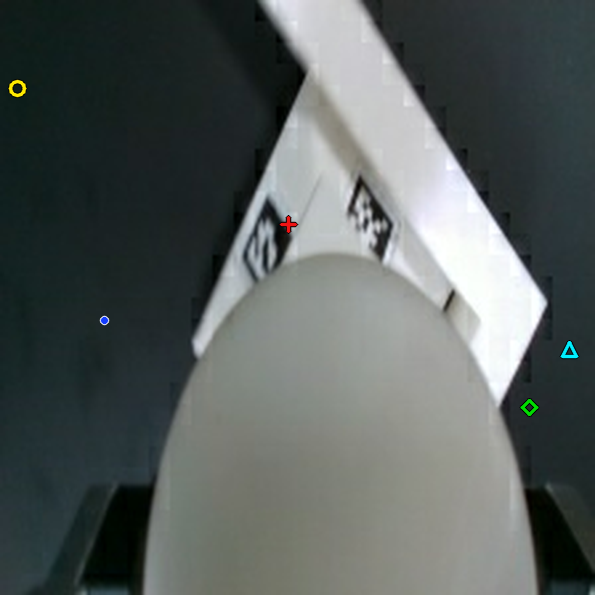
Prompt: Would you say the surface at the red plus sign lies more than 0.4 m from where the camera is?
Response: No

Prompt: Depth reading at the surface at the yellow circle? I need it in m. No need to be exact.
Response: 0.18 m

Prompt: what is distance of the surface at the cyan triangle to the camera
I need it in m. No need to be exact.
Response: 0.20 m

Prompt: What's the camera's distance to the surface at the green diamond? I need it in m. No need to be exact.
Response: 0.21 m

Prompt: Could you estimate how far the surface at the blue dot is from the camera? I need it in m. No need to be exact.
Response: 0.20 m

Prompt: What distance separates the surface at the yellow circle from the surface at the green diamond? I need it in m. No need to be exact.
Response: 0.25 m

